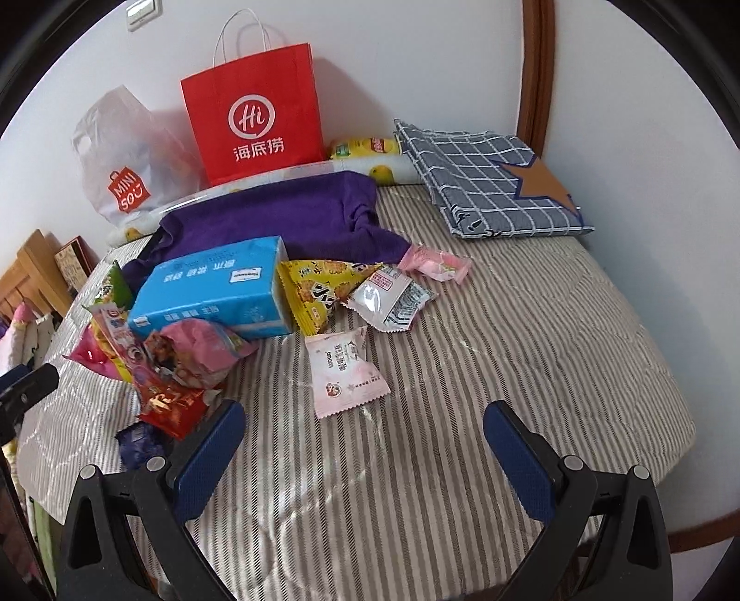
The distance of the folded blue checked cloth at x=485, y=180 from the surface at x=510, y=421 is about 41 centimeters.
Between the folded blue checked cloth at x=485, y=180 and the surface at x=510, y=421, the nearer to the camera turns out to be the surface at x=510, y=421.
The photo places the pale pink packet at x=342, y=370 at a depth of 20 centimeters.
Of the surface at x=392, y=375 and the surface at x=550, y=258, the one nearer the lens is the surface at x=392, y=375.
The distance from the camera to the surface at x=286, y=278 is 22 centimeters.
